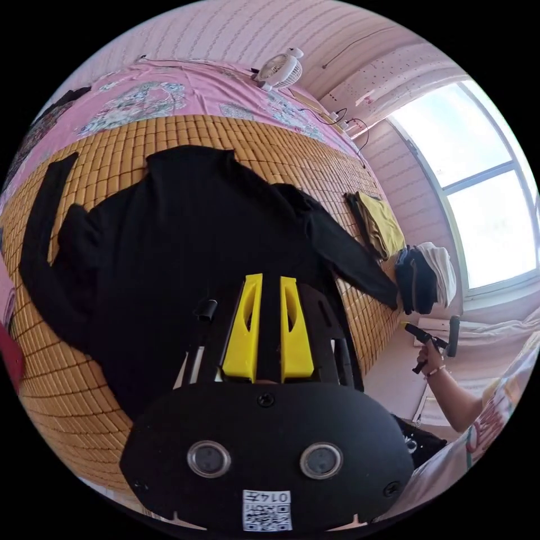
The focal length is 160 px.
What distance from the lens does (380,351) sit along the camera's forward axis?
1.352ft

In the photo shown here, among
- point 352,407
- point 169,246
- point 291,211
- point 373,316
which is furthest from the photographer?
point 373,316

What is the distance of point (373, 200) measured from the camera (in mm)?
496

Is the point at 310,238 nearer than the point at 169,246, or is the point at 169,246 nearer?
the point at 169,246

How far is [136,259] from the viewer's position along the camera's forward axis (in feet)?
0.537

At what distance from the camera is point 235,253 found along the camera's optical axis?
0.790ft

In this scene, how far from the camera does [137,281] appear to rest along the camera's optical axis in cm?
16.1

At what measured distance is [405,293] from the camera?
21.32 inches

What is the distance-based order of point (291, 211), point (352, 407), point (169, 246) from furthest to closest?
point (291, 211) > point (169, 246) > point (352, 407)

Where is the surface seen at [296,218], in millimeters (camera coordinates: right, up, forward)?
(47, 114, 304)

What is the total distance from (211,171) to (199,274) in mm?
192

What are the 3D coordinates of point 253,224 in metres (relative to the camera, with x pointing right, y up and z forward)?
(-0.033, 0.087, 0.265)

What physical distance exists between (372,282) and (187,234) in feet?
1.601

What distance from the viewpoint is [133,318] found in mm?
149

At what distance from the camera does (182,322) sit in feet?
0.595

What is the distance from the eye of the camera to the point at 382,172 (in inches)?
43.15

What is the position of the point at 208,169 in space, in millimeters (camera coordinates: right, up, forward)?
(-117, 192, 237)

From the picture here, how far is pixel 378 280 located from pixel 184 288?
0.526 m

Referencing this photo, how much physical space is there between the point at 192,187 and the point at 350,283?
402 millimetres

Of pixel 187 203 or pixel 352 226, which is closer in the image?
pixel 187 203

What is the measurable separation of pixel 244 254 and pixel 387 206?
0.686m

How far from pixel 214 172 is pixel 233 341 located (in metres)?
0.292

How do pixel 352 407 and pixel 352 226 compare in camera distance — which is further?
pixel 352 226
